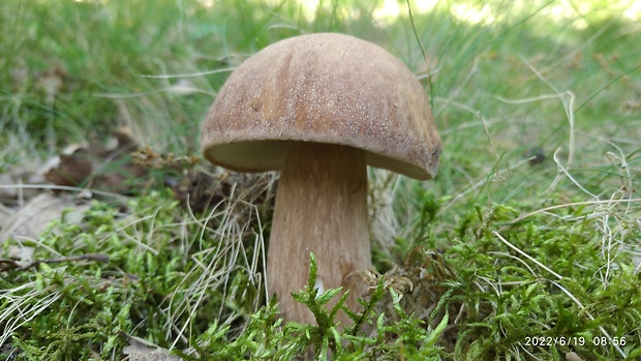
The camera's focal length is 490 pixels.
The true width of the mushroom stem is 0.040 m.
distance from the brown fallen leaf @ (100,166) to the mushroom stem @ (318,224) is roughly 0.169 m
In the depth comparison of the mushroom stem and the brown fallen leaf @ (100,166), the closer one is the mushroom stem.
